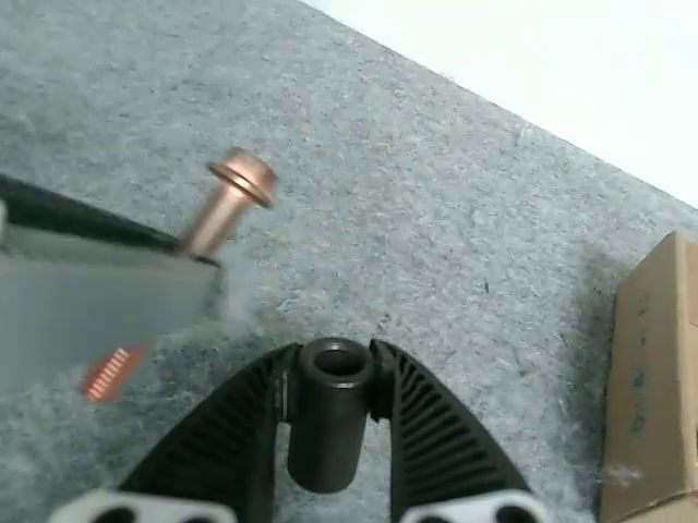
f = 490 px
[request] Where along the depth axis is the dark cylindrical sleeve seen at (x=328, y=426), counting from the camera?
[reply] About 11.4 cm.
[request] How far away from the viewer does the surface at (x=265, y=215) sit?
[reply] Close to 26.7 cm.
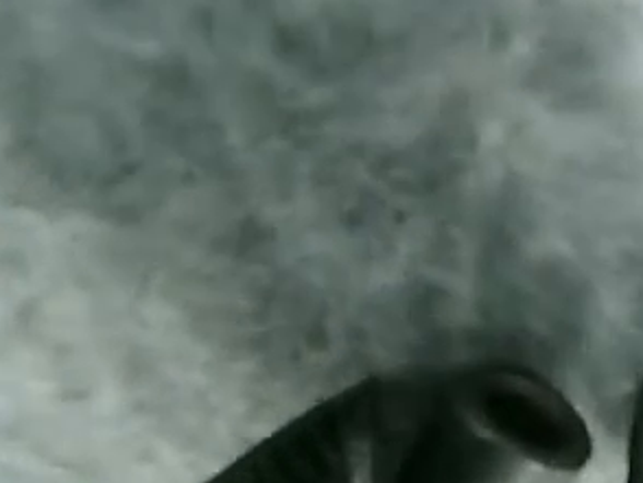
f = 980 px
[request] Where along the depth axis is the surface at (x=95, y=243), counting from the camera?
[reply] About 11.4 cm.
[request] How far away from the viewer does the surface at (x=462, y=22) sit?
[reply] Close to 9.7 cm.
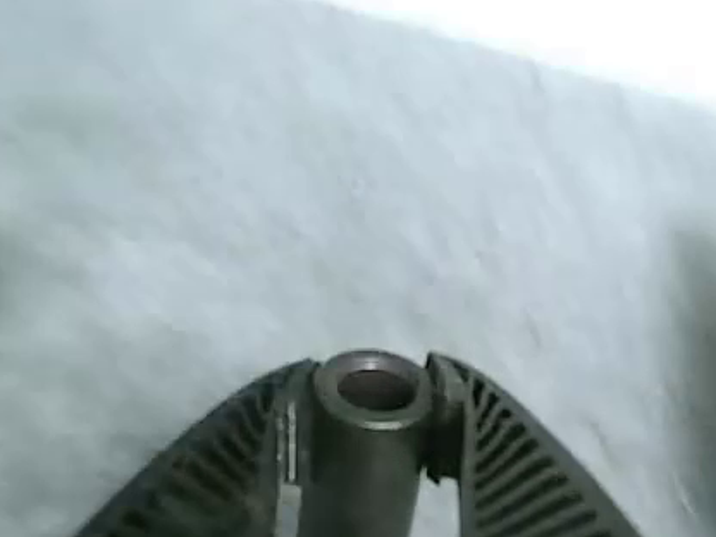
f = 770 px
[request] Where along the depth axis is the surface at (x=0, y=234), counting from the camera?
[reply] About 27.3 cm.
[request] How far away from the viewer does the surface at (x=234, y=315) sit?
[reply] Close to 25.2 cm.
